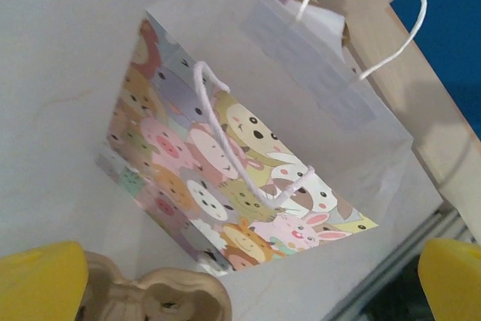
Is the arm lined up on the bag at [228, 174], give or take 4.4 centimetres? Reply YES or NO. NO
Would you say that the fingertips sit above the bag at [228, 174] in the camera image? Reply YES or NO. NO.
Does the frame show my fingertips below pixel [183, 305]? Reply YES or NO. NO.
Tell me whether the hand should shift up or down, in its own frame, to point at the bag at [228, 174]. Go down.
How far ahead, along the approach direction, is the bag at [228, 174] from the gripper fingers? 16.4 centimetres in the pointing direction.
